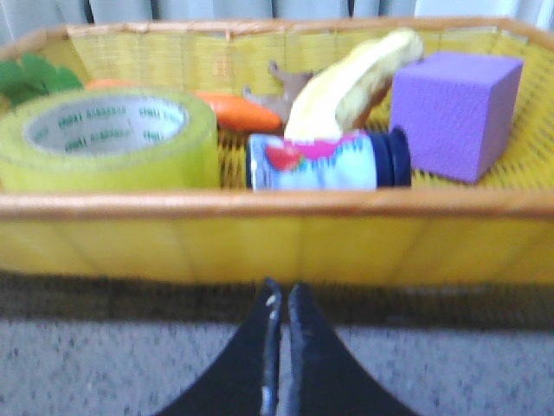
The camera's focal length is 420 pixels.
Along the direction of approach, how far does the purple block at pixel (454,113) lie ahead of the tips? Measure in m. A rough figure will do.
Around 0.15 m forward.

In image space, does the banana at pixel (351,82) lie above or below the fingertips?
The banana at pixel (351,82) appears above the fingertips in the image.

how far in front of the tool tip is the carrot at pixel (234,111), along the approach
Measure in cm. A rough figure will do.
Around 21 cm forward.

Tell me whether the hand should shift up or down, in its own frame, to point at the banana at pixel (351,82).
For pointing at the banana at pixel (351,82), the required vertical shift in gripper coordinates is up.

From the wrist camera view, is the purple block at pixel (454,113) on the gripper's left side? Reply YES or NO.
NO.

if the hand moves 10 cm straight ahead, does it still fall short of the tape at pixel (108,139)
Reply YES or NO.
YES.

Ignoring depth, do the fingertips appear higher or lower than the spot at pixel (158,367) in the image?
The fingertips are higher in the image.

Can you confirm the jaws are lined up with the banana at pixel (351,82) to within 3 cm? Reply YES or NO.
NO.

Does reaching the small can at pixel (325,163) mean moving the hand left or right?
right

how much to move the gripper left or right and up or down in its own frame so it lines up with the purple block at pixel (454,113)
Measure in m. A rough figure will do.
Move the gripper 0.10 m right and 0.03 m up.

